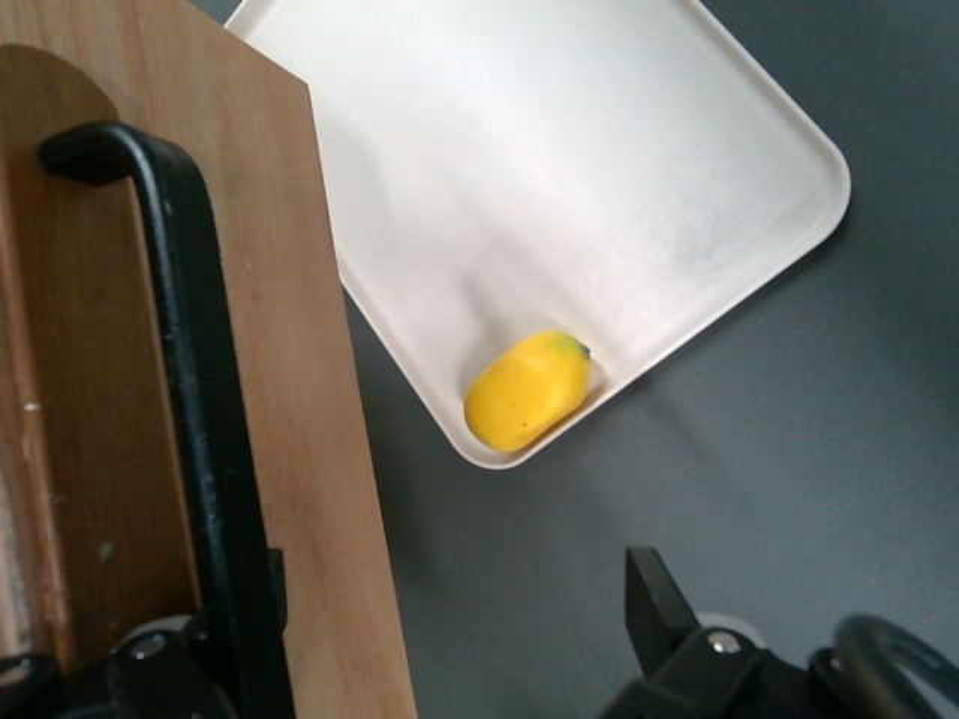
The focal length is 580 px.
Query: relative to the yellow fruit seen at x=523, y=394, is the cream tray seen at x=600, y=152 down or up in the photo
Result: Up.
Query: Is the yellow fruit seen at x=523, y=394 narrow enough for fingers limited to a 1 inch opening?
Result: No.
